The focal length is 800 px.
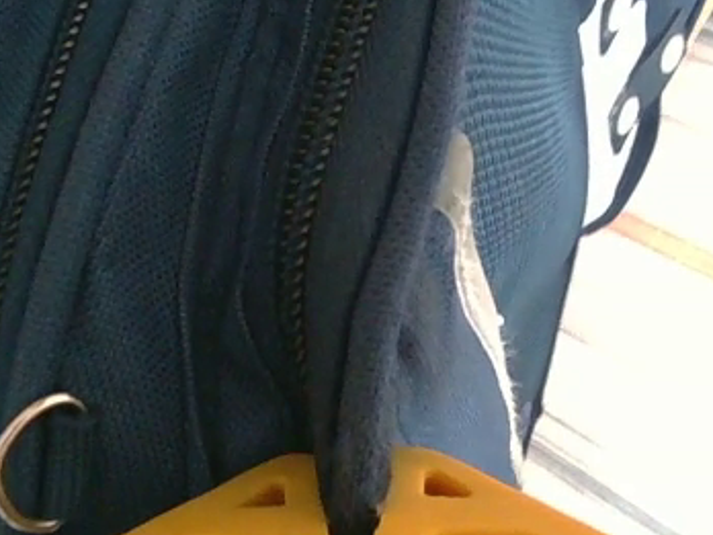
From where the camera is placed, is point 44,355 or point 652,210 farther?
point 652,210

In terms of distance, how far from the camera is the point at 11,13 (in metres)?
0.100

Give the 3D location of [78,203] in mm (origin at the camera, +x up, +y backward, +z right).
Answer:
(7, -91, -32)

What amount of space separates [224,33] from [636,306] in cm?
70.9

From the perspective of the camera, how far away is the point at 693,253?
743 millimetres

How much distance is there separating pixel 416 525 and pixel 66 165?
0.057 metres

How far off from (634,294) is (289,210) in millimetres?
715

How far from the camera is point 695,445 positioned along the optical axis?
2.285 ft

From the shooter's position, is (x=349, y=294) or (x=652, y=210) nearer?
(x=349, y=294)

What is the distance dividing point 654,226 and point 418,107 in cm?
73.6

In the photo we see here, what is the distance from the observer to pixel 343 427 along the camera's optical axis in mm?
79

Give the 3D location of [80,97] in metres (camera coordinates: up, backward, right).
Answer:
(0.020, -0.094, -0.033)

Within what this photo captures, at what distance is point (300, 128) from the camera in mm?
85

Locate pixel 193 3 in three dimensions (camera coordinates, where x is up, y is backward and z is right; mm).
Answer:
(31, -91, -19)

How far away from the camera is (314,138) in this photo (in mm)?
83

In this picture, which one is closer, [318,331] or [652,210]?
[318,331]

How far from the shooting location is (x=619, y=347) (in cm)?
73.8

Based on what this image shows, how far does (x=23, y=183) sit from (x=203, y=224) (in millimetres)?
23

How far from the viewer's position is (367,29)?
0.270 feet

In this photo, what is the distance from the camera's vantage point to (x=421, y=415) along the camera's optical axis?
0.094m

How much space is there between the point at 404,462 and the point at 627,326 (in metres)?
0.698
